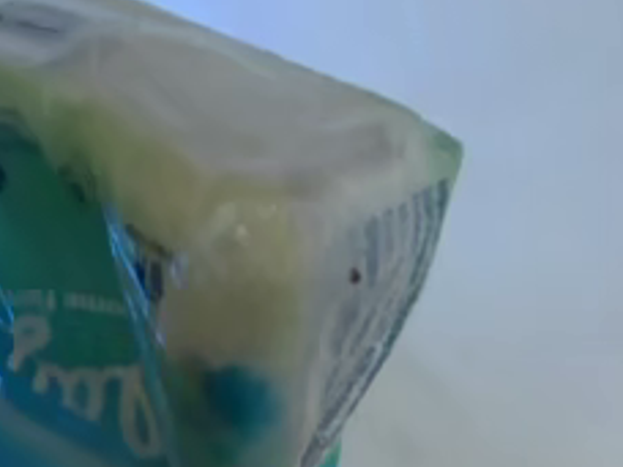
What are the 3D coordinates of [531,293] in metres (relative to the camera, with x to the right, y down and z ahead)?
(0.056, 0.015, 0.237)

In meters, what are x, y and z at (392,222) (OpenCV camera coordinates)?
(0.007, -0.001, 0.083)

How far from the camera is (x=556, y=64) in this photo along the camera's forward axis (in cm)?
19.3

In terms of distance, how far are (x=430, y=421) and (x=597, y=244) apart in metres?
0.091

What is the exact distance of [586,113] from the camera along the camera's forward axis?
0.198 meters

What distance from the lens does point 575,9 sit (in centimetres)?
18.3

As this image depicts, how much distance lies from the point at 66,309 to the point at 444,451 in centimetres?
22.2

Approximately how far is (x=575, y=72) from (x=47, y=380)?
0.138 m

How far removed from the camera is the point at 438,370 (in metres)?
0.266

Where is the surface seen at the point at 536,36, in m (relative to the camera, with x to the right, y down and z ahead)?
(0.047, -0.041, 0.190)

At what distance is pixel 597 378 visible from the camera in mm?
250

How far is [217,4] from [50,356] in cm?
13.1

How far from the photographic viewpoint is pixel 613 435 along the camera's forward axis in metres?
0.262

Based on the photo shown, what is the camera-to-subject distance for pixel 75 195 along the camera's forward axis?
8.0 cm

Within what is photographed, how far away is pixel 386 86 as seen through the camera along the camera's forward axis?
20.8cm

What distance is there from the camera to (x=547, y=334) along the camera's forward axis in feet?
0.801
